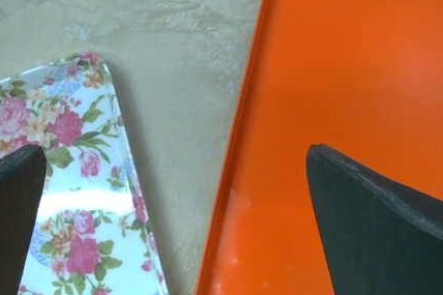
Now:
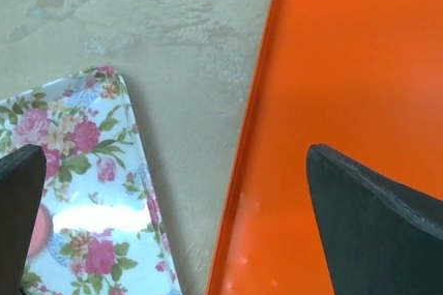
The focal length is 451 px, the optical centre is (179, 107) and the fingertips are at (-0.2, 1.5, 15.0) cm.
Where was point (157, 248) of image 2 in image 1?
[144, 247]
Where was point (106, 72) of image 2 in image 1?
[89, 60]
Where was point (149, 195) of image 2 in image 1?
[135, 191]
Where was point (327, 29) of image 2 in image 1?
[323, 18]
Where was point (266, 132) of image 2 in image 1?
[258, 126]
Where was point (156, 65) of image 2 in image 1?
[143, 53]
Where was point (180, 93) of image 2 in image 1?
[168, 83]
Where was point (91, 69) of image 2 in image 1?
[73, 57]
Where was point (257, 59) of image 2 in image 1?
[249, 49]
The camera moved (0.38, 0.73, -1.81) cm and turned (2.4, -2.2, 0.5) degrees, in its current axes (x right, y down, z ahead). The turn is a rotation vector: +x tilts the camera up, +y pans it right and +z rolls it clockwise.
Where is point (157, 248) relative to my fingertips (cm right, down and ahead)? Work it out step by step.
Match in image 1: (144, 247)
Lens distortion: small
With the camera's turn undone = (144, 247) rotated by (-2.4, 2.2, -0.5) degrees = (162, 268)
Disparity in y = 268 - 248 = 20 px
Pixels from centre = 268 - 107 = 161 px
Depth = (focal length * move down - pixels from centre * move ahead) / disparity = (451 * 0.73 - 161 * (-1.81)) / 20 = (329.23 - (-291.41)) / 20 = 620.64 / 20 = 31.0 cm
Right of the camera = (x - centre x) * depth / focal length = (157 - 179) * 31.0 / 451 = -1.5 cm
Down from the camera = (y - centre y) * depth / focal length = (248 - 107) * 31.0 / 451 = 9.7 cm
Offset = (right, down, depth) - fingertips = (-1.5, 9.7, 31.0) - (-0.2, 1.5, 15.0) = (-1.3, 8.2, 16.0) cm
Is that point where the fingertips would close? no
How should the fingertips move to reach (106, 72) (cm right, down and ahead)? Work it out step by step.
Match in image 1: (89, 60)
Lens distortion: small
With the camera's turn undone = (89, 60) rotated by (-2.4, 2.2, -0.5) degrees = (107, 80)
Disparity in y = 80 - 72 = 8 px, too small to triangulate
Estimated depth: about 35.5 cm
Right of the camera = (x - centre x) * depth / focal length = (106 - 179) * 35.5 / 451 = -5.7 cm
Down from the camera = (y - centre y) * depth / focal length = (72 - 107) * 35.5 / 451 = -2.8 cm
Offset = (right, down, depth) - fingertips = (-5.7, -2.8, 35.5) - (-0.2, 1.5, 15.0) = (-5.5, -4.3, 20.5) cm
Is that point where the fingertips would close? no
